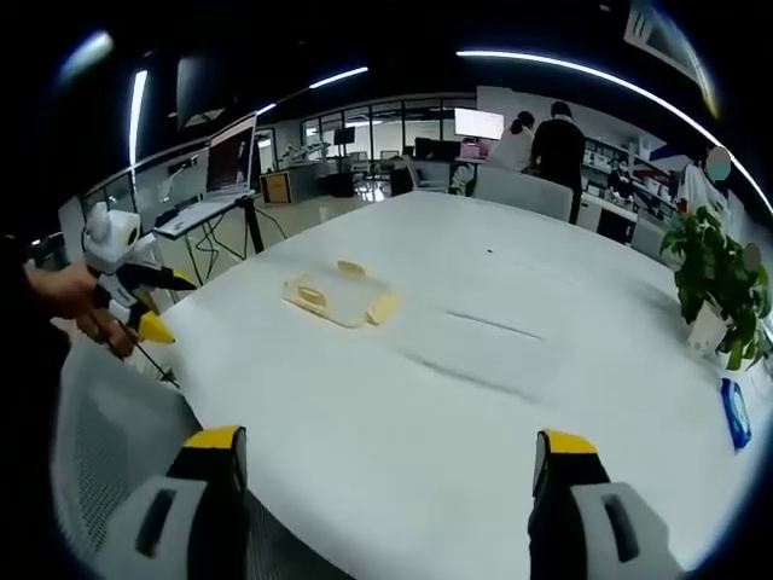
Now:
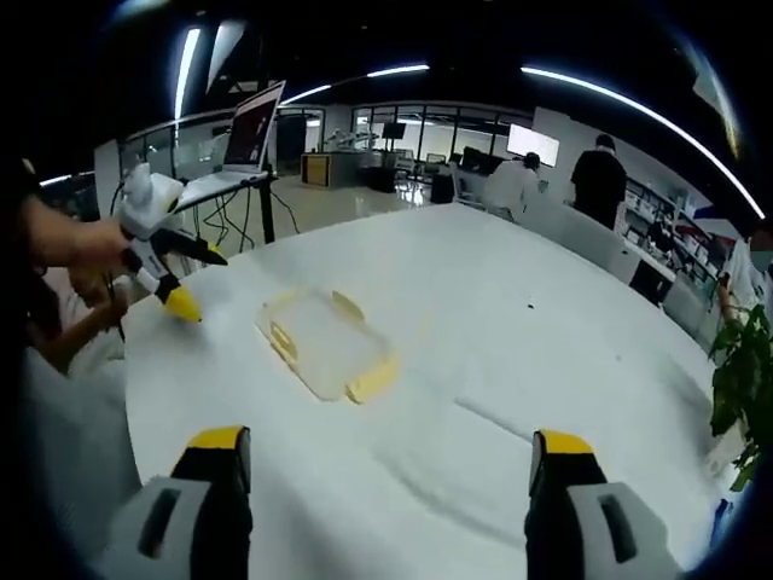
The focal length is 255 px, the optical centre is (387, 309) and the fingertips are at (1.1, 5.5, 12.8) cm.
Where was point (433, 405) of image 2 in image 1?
[431, 316]
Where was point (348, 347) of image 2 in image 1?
[359, 293]
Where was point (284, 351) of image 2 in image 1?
[312, 304]
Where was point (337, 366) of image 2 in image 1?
[355, 305]
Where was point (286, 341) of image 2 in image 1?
[315, 295]
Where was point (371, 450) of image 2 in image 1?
[394, 350]
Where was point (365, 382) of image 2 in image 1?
[379, 308]
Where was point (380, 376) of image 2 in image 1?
[389, 304]
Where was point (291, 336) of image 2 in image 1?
[319, 290]
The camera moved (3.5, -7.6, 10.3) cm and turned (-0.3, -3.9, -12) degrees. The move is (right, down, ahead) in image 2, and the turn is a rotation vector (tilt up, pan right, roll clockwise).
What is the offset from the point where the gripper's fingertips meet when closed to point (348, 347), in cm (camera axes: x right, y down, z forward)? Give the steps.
Match in image 1: (359, 293)
Lens distortion: small
With the camera's turn undone = (359, 293) rotated by (0.3, 3.9, 12) degrees = (380, 288)
Disparity in y = 288 - 347 = -59 px
Pixels from centre = 288 - 309 = -21 px
Depth = (focal length * move down - pixels from centre * move ahead) / disparity = (255 * (-7.6) - (-21) * 10.3) / (-59) = (-1938 - (-216.3)) / (-59) = -1721.7 / (-59) = 29.2 cm
Right of the camera = (x - centre x) * depth / focal length = (348 - 387) * 29.2 / 255 = -4.5 cm
Down from the camera = (y - centre y) * depth / focal length = (347 - 309) * 29.2 / 255 = 4.4 cm
From the fingertips = (right, down, depth) - fingertips = (-4.5, 4.4, 29.2) - (1.1, 5.5, 12.8) = (-5.6, -1.1, 16.4) cm
Between the fingers? no
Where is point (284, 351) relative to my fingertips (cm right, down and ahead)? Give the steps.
Match in image 1: (312, 304)
Lens distortion: small
With the camera's turn undone = (312, 304) rotated by (0.3, 3.9, 12) degrees = (333, 289)
Disparity in y = 289 - 351 = -62 px
Pixels from centre = 289 - 309 = -20 px
Depth = (focal length * move down - pixels from centre * move ahead) / disparity = (255 * (-7.6) - (-20) * 10.3) / (-62) = (-1938 - (-206)) / (-62) = -1732 / (-62) = 27.9 cm
Right of the camera ≈ -12.1 cm
Down from the camera ≈ 4.8 cm
From the fingertips = (right, down, depth) - fingertips = (-12.1, 4.8, 27.9) - (1.1, 5.5, 12.8) = (-13.2, -0.7, 15.1) cm
Between the fingers? no
